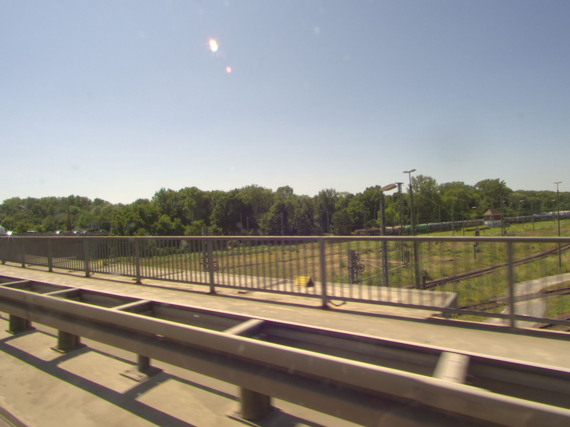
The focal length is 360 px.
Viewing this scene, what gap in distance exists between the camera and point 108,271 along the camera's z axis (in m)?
8.65

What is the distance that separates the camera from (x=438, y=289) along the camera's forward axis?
39.3 metres

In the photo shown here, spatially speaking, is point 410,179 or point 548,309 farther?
point 548,309

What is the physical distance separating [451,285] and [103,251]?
4001 cm

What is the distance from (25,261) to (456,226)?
50829 millimetres

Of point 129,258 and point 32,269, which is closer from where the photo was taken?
point 129,258

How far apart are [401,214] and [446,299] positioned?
21.2 meters

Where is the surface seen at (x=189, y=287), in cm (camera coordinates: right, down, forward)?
(-198, 148, 743)

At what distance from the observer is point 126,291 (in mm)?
7262

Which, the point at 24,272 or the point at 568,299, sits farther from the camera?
the point at 568,299

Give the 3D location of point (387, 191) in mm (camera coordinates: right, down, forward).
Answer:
(4308, -902, 14767)

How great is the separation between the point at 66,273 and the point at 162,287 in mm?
4662

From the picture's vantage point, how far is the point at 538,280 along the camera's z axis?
47220 mm

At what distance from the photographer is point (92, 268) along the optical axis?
912 cm

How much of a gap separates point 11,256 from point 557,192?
208 ft

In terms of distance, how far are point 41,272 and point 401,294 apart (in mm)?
40294

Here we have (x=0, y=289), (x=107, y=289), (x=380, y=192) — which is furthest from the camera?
(x=380, y=192)

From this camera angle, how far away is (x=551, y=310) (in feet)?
106

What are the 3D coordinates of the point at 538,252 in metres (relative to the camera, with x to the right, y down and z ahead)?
(55.15, 8.12, 75.66)

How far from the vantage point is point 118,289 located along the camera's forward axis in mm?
7387

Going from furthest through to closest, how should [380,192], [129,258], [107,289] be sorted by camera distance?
[380,192] → [129,258] → [107,289]

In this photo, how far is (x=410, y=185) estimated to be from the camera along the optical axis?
89.7 feet

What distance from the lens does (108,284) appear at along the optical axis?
322 inches
